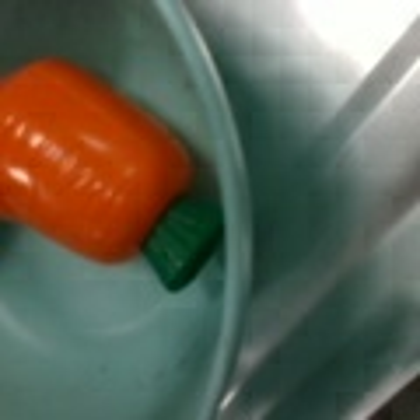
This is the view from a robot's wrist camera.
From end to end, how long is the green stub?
1.8 centimeters
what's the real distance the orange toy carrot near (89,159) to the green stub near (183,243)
2.5 centimeters
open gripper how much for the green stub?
1.1 centimeters
